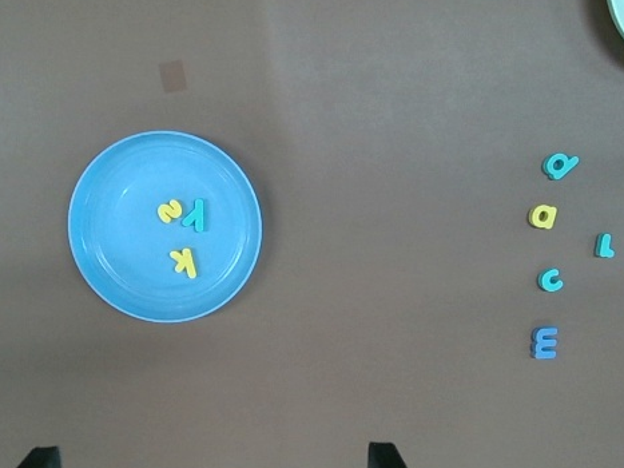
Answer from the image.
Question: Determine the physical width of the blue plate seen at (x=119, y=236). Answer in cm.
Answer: 19.7 cm

